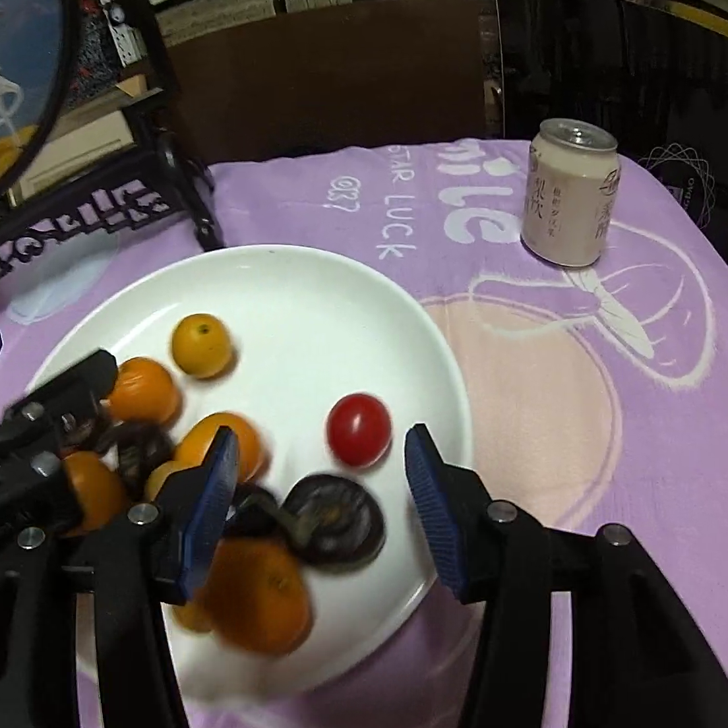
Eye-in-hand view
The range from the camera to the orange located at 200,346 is 20.8 cm.
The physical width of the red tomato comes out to 2.7 cm.
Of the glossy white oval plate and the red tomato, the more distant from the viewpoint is the glossy white oval plate.
